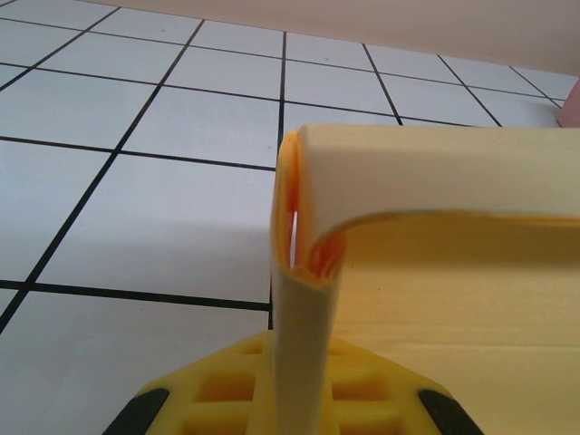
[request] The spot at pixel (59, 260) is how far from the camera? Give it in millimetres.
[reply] Its depth is about 154 millimeters.
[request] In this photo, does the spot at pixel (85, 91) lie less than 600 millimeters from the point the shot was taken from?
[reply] Yep.
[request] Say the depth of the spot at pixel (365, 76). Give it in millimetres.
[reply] Approximately 367 millimeters.
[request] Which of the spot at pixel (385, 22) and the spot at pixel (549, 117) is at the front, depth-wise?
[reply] Going with the spot at pixel (549, 117).
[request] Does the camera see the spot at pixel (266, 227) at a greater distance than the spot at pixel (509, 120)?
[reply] Nope.
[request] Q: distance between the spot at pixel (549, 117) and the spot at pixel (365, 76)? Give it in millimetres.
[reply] They're about 188 millimeters apart.
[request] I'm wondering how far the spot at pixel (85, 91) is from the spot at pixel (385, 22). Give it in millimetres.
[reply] roughly 382 millimeters
